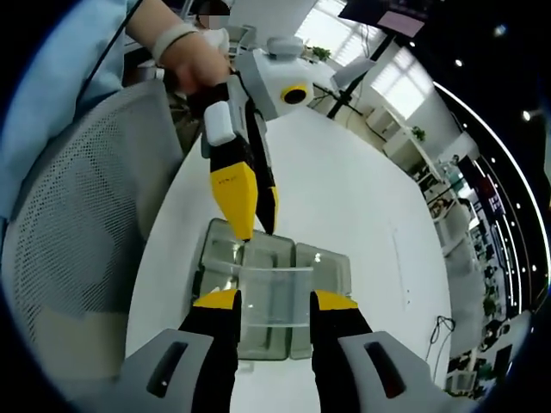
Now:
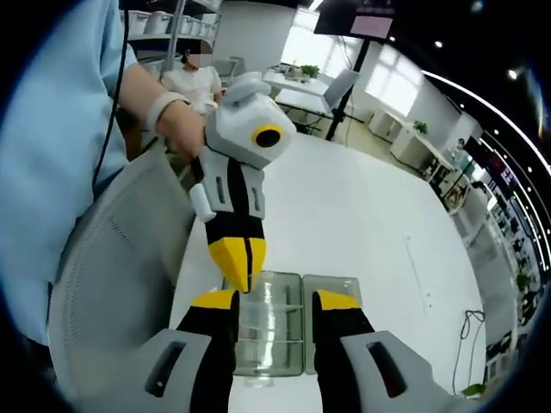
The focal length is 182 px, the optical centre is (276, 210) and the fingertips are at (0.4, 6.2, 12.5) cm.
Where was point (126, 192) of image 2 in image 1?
[114, 119]
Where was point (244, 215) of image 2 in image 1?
[257, 153]
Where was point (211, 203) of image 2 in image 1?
[234, 123]
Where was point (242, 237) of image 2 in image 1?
[255, 174]
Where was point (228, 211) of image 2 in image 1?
[245, 140]
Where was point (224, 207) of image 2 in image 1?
[243, 134]
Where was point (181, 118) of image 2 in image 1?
[199, 47]
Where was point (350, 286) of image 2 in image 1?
[341, 263]
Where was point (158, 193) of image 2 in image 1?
[150, 128]
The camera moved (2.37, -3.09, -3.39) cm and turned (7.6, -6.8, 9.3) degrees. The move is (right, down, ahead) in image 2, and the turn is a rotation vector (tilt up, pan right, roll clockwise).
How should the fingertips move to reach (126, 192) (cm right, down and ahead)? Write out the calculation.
Same point in image 1: (114, 119)
Lens distortion: too large to triangulate
Estimated depth ≈ 19.4 cm
Right of the camera ≈ -21.2 cm
Down from the camera ≈ -2.6 cm
From the fingertips = (right, down, depth) - fingertips = (-21.2, -2.6, 19.4) - (0.4, 6.2, 12.5) = (-21.6, -8.8, 6.9) cm
Between the fingers? no
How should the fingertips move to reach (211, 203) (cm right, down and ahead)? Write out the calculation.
Same point in image 1: (234, 123)
Lens distortion: too large to triangulate
Estimated depth ≈ 13.7 cm
Right of the camera ≈ -5.1 cm
Down from the camera ≈ -0.5 cm
From the fingertips = (right, down, depth) - fingertips = (-5.1, -0.5, 13.7) - (0.4, 6.2, 12.5) = (-5.5, -6.7, 1.2) cm
Between the fingers? no
